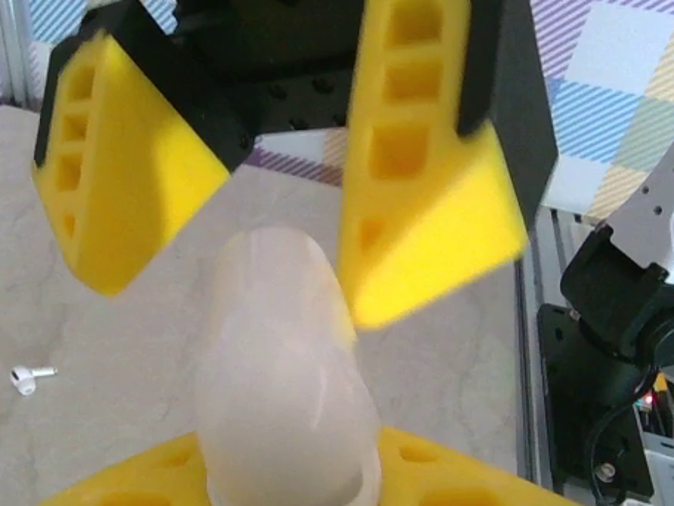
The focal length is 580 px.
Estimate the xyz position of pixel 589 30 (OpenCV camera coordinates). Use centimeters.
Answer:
(27.5, -24.4, 65.1)

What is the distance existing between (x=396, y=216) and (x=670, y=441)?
1.633ft

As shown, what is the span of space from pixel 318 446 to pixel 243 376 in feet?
0.035

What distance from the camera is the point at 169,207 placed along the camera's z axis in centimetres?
15.8

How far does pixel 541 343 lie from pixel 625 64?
0.341 meters

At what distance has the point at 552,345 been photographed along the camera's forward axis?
21.41 inches

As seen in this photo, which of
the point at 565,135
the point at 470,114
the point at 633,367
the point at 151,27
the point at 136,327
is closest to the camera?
the point at 470,114

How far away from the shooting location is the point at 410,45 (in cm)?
10.9

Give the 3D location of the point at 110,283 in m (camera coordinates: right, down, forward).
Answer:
(-0.056, 0.008, 0.140)

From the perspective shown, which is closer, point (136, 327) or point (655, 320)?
point (655, 320)

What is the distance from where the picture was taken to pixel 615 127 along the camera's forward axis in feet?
2.307

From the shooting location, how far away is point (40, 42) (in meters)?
0.793

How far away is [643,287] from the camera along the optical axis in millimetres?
405

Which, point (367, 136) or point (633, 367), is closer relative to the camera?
point (367, 136)

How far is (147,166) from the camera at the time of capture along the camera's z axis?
0.150 meters

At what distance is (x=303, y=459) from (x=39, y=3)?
891 mm

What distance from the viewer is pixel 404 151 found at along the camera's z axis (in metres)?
0.103

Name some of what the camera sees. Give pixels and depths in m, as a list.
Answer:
- white charging case (277,376): 0.062 m
